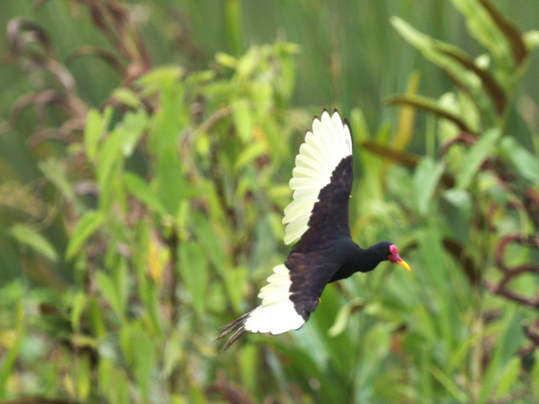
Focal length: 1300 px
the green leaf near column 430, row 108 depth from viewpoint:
4.9 ft
